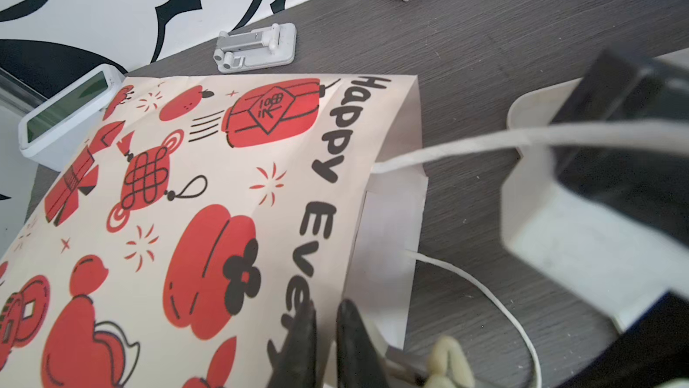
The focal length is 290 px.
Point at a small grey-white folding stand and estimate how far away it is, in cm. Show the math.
Position in the image: (263, 48)
Edge pixels: (213, 54), (295, 41)
Size in the image = √((295 − 213)² + (54 − 41)²) = 83 px
Actual size ≈ 11.2 cm
Depth = focal length × actual size ÷ size in the image = 290 × 11.2 ÷ 83 = 39.1 cm
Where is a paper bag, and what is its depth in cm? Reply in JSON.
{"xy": [127, 320], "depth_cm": 14.1}
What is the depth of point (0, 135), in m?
0.432
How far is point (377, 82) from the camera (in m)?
0.146
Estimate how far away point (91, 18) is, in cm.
41.7
